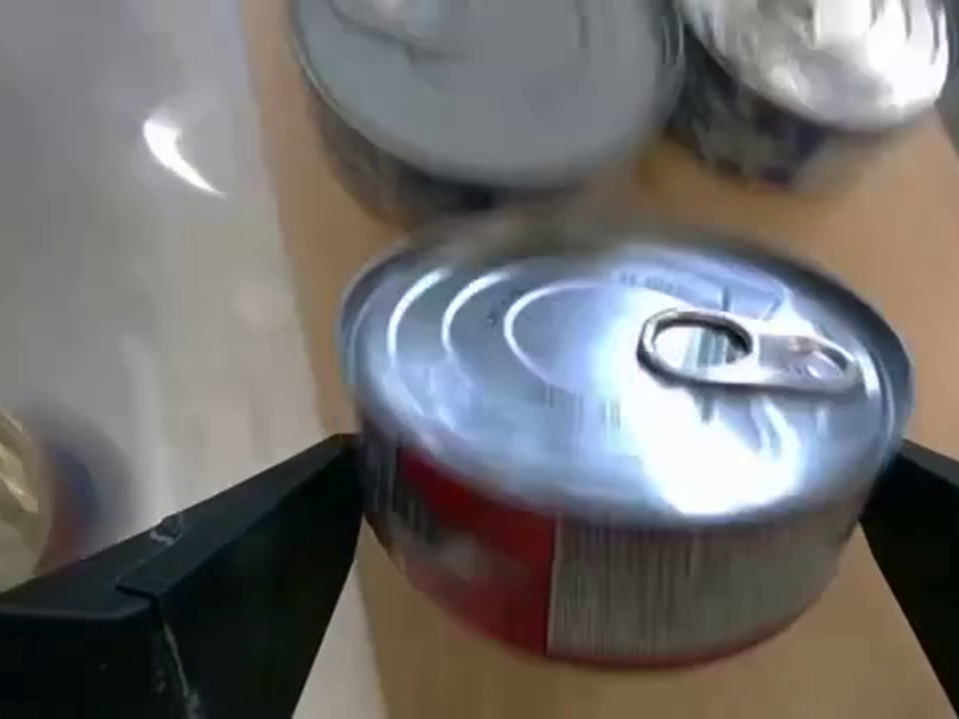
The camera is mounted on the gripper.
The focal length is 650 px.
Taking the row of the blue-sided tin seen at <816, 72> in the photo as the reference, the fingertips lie below it.
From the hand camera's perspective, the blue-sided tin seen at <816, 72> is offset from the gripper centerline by 66 mm up.
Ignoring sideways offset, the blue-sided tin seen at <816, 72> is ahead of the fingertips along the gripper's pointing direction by 71 mm.
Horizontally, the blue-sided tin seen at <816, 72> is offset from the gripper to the right.
